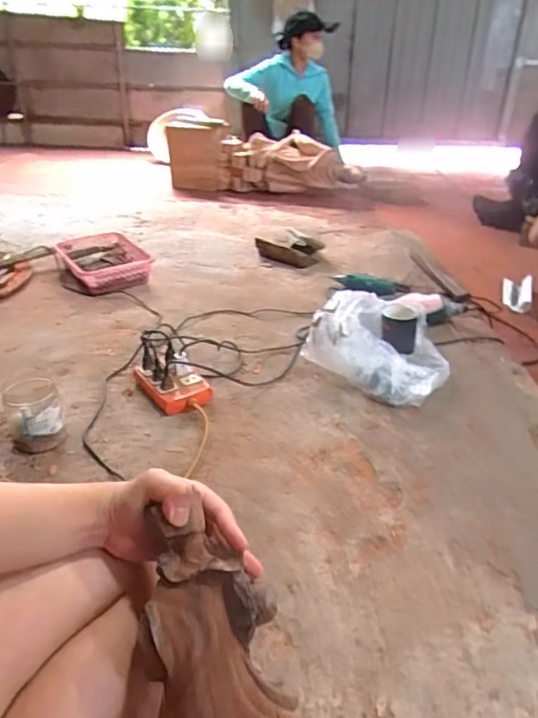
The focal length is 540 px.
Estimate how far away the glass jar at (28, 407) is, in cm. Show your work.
Edges: (3, 405), (61, 405)
Physical size ≈ 10.4 cm
Size in pixels = 61 − 3 = 58 px
Depth = focal length × physical size ÷ size in pixels = 540 × 10.4 ÷ 58 = 96.8 cm
